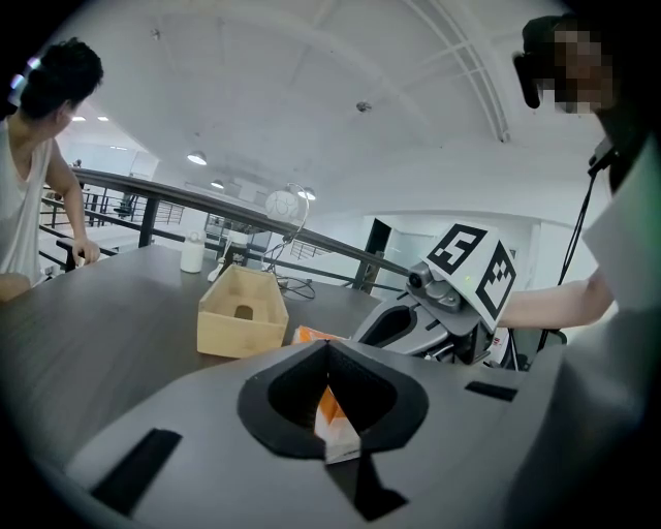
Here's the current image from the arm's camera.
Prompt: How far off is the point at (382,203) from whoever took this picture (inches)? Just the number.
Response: 138.6

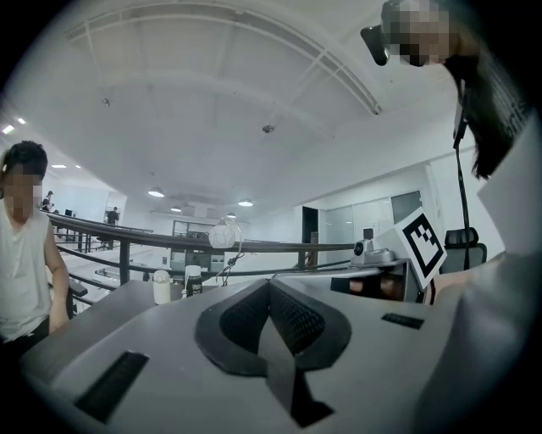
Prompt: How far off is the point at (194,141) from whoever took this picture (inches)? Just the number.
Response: 111.6

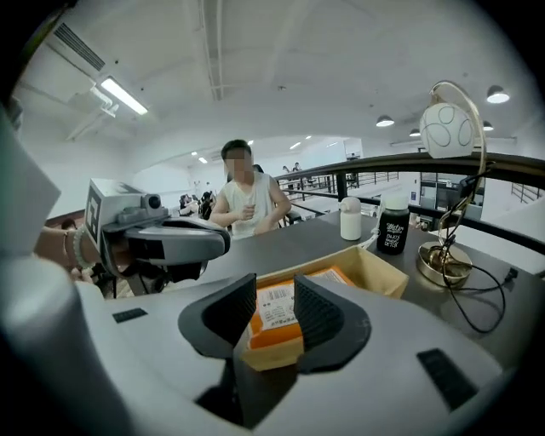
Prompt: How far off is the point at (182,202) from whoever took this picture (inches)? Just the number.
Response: 159.9

